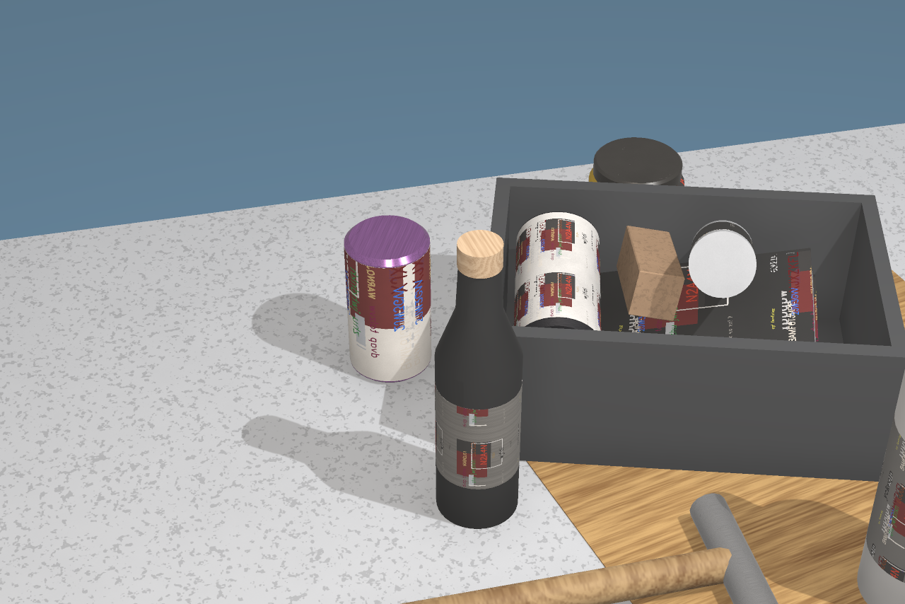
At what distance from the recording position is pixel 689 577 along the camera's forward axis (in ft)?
3.499

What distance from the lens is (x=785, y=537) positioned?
112.1cm

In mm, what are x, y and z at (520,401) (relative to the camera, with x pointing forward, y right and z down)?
(1084, 47, 68)

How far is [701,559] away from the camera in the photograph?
1.072m

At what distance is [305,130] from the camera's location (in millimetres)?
3118

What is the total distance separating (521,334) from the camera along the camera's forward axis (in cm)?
111.1

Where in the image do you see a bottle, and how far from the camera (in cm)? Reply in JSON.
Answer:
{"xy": [478, 393], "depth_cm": 105.0}

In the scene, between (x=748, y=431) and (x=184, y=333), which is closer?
(x=748, y=431)

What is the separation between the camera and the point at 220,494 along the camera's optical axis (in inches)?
45.59

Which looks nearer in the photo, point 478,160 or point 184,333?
point 184,333

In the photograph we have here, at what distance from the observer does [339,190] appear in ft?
9.684

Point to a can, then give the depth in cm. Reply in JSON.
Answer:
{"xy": [558, 273], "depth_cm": 118.9}

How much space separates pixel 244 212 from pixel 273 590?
45.9 centimetres

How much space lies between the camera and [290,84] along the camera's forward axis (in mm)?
3258

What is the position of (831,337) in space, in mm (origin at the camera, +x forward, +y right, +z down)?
(1293, 311, 29)

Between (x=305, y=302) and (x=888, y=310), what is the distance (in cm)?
48.3

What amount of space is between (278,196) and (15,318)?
5.353 feet

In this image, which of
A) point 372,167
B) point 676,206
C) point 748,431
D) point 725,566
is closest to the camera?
point 725,566

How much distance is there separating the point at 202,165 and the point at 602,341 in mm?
2020
